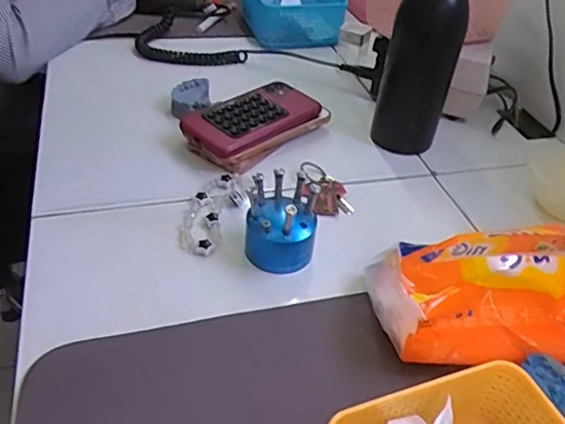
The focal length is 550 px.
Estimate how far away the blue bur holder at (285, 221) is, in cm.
46.7
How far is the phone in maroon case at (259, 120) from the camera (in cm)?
60.2
